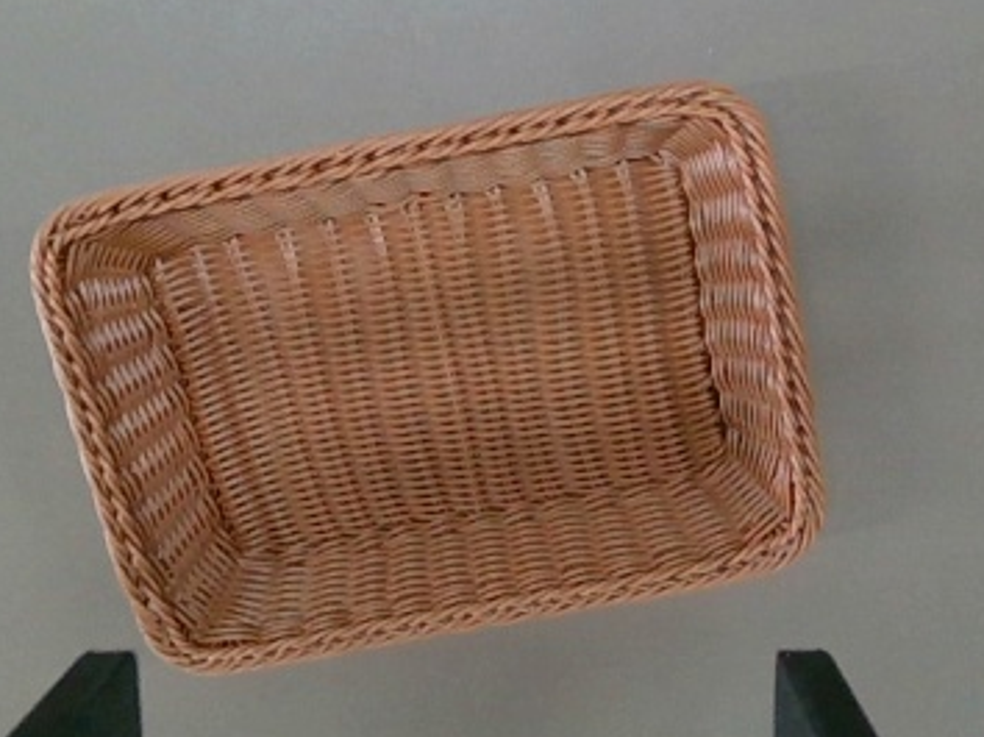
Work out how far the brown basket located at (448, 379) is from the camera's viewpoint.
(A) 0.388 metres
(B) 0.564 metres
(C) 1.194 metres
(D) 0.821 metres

(B)

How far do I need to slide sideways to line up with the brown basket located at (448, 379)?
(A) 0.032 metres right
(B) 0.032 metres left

(B)

